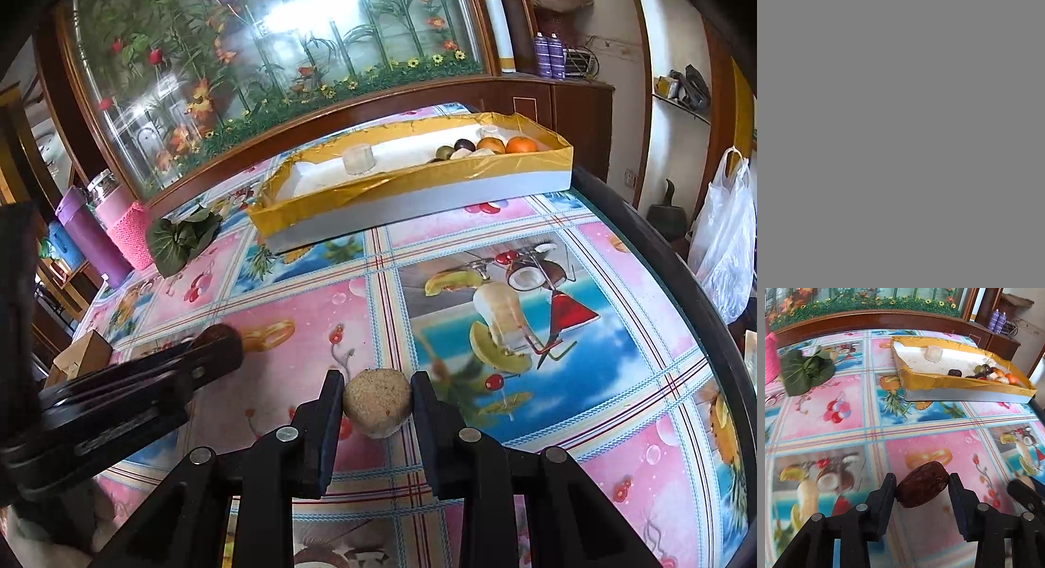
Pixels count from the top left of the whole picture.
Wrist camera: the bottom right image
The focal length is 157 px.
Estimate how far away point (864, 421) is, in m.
0.183
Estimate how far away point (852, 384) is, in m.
0.224
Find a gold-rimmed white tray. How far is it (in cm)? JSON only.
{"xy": [963, 384], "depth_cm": 20.6}
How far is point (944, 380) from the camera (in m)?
0.194
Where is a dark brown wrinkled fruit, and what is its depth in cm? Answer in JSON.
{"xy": [921, 484], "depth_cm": 10.9}
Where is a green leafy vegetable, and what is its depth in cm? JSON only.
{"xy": [804, 370], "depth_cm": 18.9}
